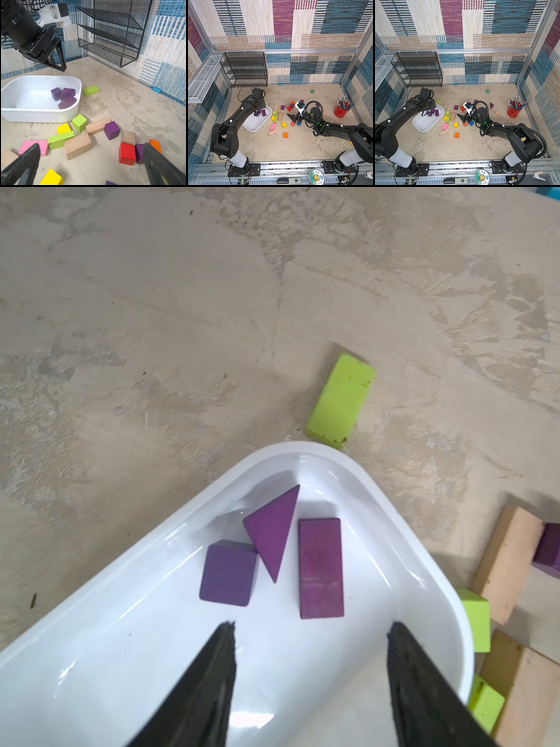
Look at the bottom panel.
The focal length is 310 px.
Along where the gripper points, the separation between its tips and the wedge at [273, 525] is 89 mm.
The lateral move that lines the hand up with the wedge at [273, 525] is 23 mm left.
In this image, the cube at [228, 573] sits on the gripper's left.
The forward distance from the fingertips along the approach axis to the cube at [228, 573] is 72 mm.
